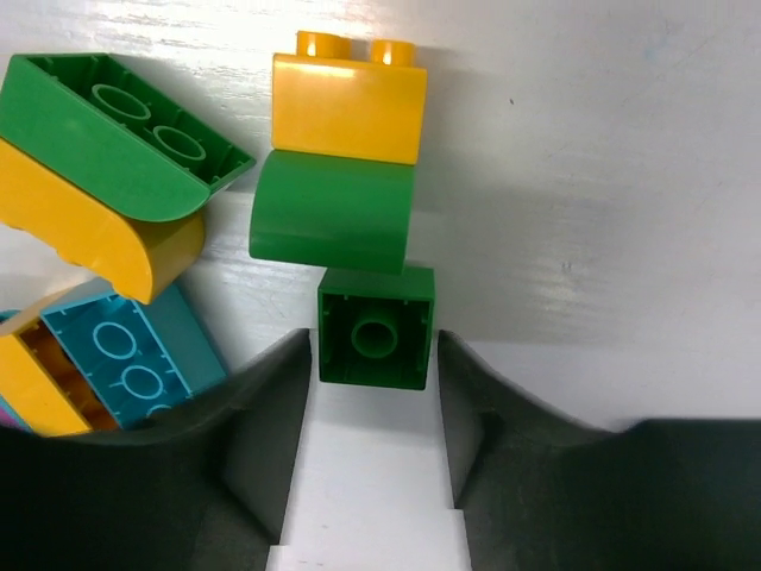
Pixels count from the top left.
> Given that the green curved brick at (96, 124) won't move, must the yellow lego at (339, 106) go left or right to reach it?
A: right
B: left
B
> With fingers that open to 0.31in, is the yellow lego at (339, 106) too wide for the gripper to close around it?
A: Yes
B: No
A
